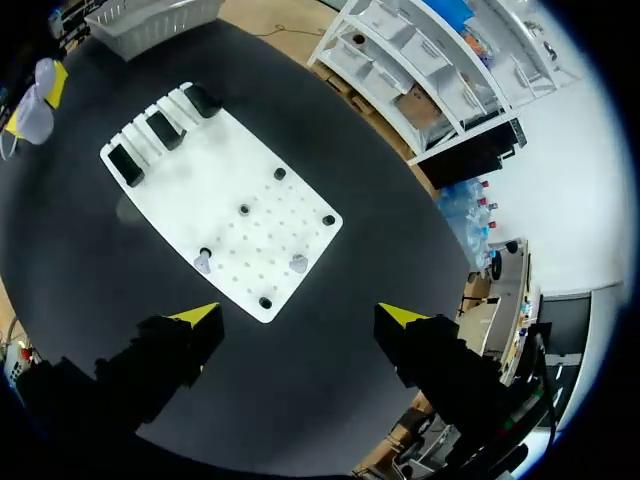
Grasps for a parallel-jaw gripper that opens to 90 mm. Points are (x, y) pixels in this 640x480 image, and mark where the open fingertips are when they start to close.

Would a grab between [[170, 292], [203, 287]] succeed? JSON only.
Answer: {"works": false, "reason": "misses"}

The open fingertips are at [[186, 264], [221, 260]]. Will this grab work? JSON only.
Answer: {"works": true}

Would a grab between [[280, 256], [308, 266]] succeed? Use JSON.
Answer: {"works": true}

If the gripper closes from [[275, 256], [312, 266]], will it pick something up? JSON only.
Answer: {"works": true}

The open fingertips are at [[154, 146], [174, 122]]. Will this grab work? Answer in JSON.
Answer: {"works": true}

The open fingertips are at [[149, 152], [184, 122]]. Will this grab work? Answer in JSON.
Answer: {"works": true}

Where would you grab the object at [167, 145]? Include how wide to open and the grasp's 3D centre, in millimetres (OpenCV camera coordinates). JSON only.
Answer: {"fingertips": [[153, 148], [180, 124]], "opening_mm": 43, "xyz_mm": [-159, -111, 184]}

